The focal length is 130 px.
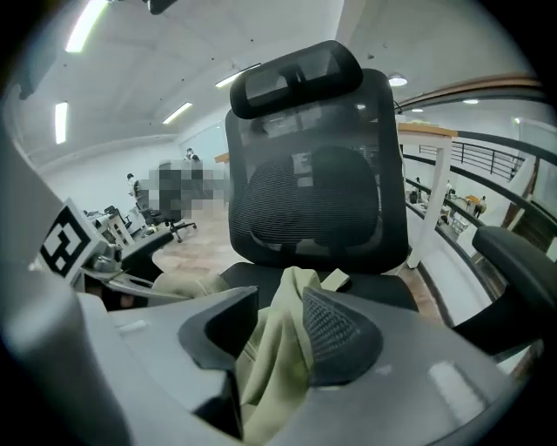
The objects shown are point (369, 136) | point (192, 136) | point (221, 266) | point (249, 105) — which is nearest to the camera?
point (369, 136)

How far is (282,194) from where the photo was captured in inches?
12.62

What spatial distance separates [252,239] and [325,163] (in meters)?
0.277

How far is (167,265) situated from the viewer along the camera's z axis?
1.201 m

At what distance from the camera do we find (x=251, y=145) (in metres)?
0.346

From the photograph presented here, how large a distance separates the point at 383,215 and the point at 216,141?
5207mm

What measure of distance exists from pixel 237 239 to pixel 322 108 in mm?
435

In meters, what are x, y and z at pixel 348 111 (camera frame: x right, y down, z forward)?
(0.163, -0.264, 0.233)

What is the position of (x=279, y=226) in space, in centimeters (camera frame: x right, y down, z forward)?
(0.1, 0.8, 33.6)

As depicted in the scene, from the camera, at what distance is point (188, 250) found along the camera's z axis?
1.375 meters

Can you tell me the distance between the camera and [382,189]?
22.2cm

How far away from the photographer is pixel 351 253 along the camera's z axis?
282mm

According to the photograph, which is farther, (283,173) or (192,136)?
(192,136)

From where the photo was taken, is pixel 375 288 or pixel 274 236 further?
pixel 274 236

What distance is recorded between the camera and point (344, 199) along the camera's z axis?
26.2cm

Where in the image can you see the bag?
(277, 357)

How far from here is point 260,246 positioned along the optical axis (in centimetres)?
37.7

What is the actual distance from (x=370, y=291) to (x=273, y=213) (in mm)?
287
